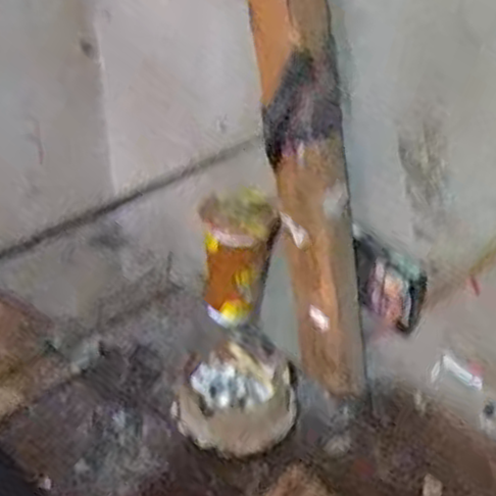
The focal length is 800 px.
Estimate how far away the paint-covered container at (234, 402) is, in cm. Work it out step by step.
Endpoints: (234, 331), (234, 458)
Actual span: about 10.1 cm
Span in pixels = 458 - 331 = 127 px
Depth = focal length * actual span / span in pixels = 800 * 10.1 / 127 = 63.6 cm
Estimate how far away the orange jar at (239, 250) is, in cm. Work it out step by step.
Endpoints: (234, 192), (243, 324)
Actual span: about 11.9 cm
Span in pixels = sqrt((243 - 234)^2 + (324 - 192)^2) = 132 px
Depth = focal length * actual span / span in pixels = 800 * 11.9 / 132 = 72.1 cm
